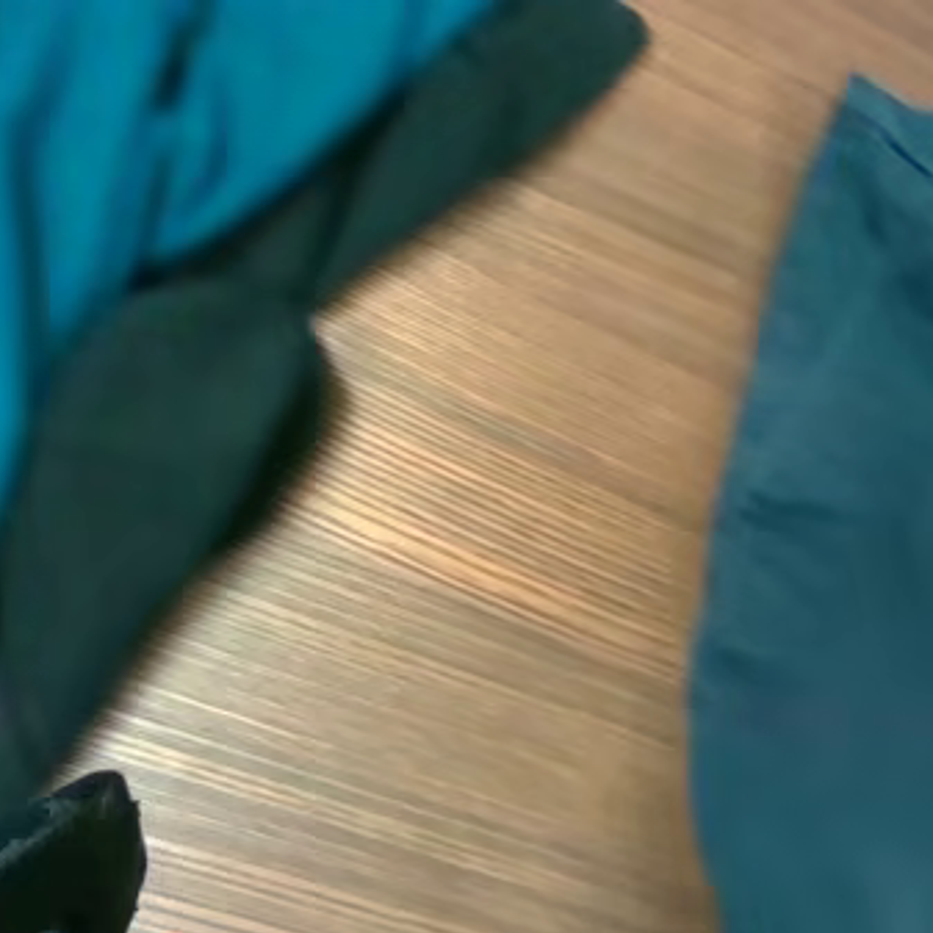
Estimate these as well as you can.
Input: The black garment at (178,419), relative to the gripper: left side or right side?
Output: Left.
Input: Please estimate how far the black garment at (178,419) lies ahead of the gripper tips along its pointing axis. Round it.
Output: About 6 inches.
